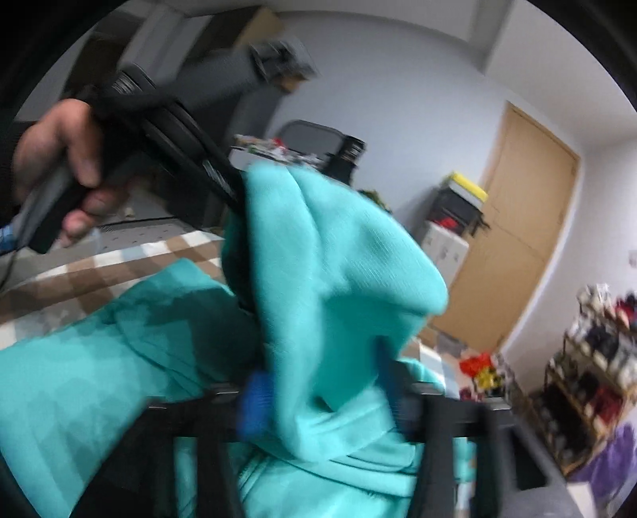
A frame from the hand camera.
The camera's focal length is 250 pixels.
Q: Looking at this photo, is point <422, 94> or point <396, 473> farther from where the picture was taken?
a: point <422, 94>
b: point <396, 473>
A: a
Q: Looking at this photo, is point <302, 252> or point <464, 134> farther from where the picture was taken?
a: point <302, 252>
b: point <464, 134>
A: b
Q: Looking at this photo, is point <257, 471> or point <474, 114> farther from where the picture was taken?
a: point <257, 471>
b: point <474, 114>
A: b
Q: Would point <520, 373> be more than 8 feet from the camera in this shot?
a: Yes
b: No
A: b
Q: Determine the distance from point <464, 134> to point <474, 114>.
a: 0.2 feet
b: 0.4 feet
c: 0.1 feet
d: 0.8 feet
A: d
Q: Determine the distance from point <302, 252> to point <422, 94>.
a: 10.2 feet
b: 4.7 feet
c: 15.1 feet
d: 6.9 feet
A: d
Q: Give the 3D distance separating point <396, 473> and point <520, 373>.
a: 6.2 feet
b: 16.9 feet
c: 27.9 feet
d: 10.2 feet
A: a
